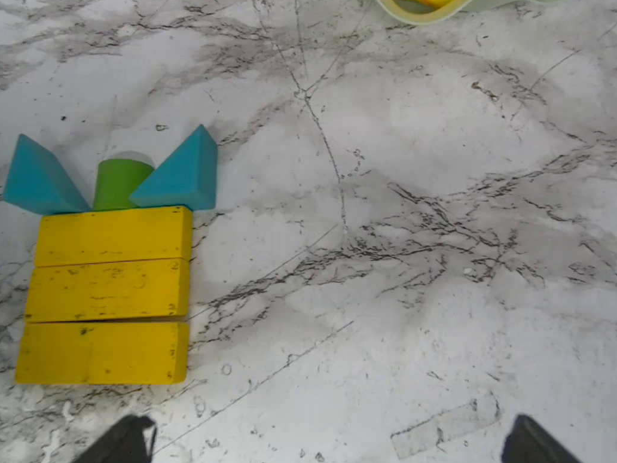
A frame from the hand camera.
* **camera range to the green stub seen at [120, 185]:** 25 centimetres
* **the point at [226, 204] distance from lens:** 26 centimetres
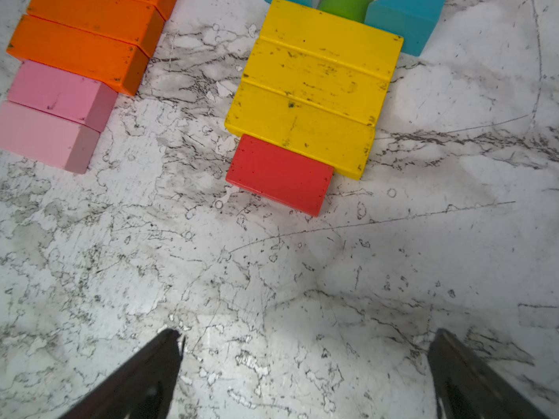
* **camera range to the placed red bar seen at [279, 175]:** 16 centimetres
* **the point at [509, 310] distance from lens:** 15 centimetres
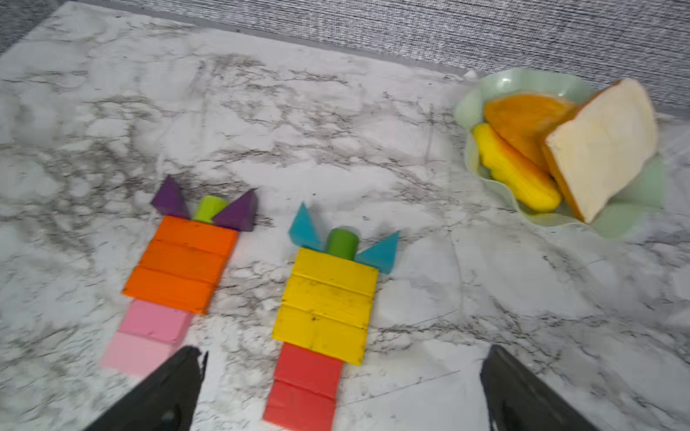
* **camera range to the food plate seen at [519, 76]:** 39 centimetres
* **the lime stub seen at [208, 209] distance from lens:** 35 centimetres
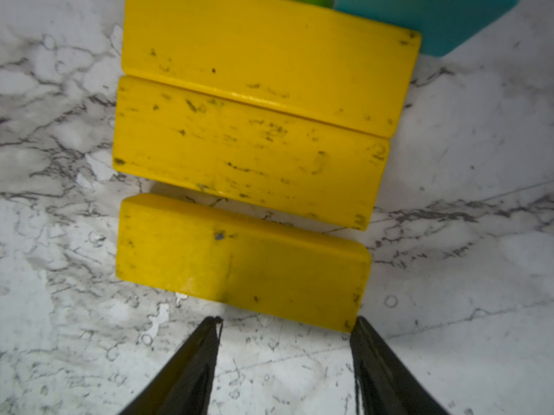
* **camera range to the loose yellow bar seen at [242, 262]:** 9 centimetres
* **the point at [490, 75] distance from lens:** 8 centimetres
